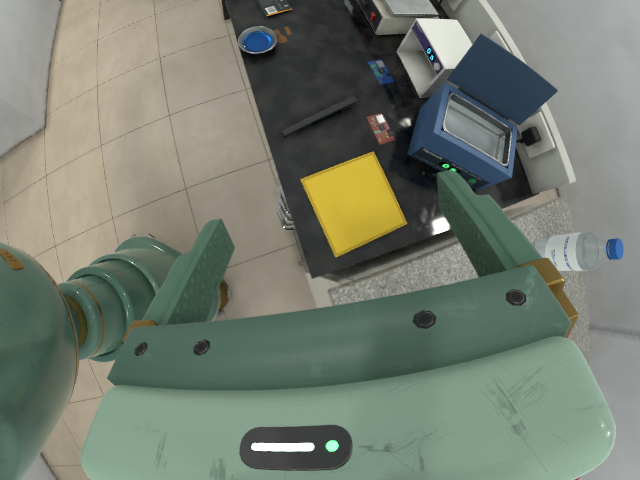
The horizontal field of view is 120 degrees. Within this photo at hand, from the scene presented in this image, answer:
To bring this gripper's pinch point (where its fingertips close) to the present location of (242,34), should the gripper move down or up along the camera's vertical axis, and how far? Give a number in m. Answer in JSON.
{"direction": "up", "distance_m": 0.411}

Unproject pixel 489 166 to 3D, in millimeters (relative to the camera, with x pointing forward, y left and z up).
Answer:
(473, -300, 130)

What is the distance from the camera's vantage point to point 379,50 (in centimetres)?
58.0

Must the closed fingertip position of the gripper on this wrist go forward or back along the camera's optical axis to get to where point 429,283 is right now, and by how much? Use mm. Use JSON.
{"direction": "forward", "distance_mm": 315}

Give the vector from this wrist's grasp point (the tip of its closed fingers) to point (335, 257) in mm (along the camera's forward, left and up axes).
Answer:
(378, -22, -45)

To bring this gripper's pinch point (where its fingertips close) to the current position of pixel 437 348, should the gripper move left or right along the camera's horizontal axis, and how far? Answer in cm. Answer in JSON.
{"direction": "right", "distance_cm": 1.7}

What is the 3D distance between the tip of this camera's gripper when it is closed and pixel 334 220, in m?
0.384

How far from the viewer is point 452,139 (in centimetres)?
45.8

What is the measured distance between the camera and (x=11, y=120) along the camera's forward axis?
929mm

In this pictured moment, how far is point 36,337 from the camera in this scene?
0.231 metres

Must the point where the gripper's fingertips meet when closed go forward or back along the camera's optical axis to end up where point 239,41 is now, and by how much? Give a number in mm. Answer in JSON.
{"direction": "forward", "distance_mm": 365}

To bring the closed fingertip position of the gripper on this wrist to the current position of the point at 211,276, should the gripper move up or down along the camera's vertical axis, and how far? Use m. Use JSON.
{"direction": "down", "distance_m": 0.031}

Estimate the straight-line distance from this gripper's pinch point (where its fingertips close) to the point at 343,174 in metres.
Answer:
0.407

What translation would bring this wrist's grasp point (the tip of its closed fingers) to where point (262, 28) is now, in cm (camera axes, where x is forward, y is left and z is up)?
(37.6, 12.5, 43.0)

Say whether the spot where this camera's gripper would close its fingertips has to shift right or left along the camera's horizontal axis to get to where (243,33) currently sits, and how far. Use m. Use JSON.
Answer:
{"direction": "left", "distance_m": 0.163}

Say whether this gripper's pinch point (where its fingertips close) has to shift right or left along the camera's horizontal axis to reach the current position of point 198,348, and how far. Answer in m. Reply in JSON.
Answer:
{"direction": "left", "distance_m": 0.033}

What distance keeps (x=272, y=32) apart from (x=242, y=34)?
0.206ft

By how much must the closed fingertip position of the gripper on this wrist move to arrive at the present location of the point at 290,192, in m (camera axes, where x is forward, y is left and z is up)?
(0.376, 0.056, 0.069)
